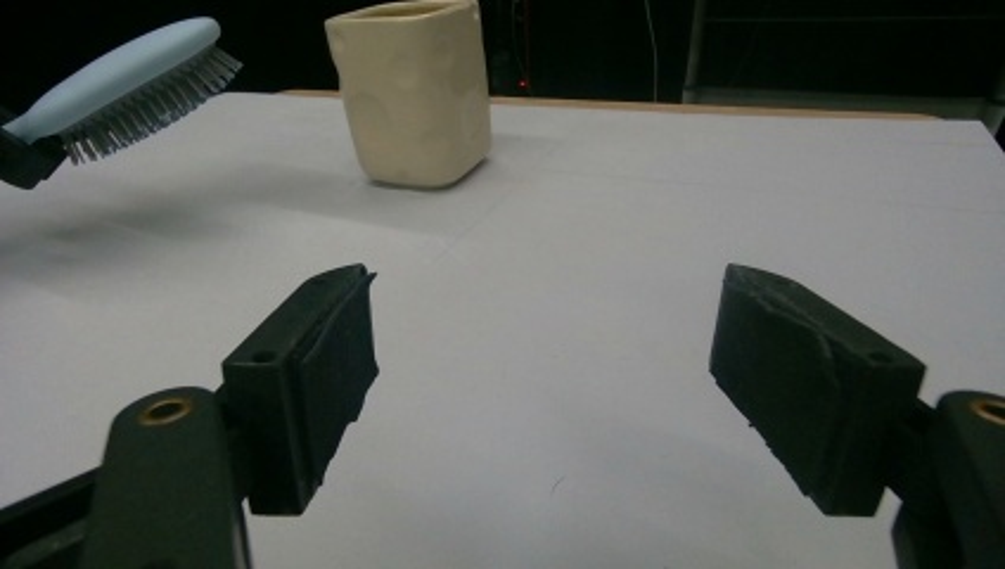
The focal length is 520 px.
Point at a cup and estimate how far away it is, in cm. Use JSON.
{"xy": [411, 88], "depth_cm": 30.8}
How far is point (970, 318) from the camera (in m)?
0.204
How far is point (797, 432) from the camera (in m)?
0.078
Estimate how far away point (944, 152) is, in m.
0.336
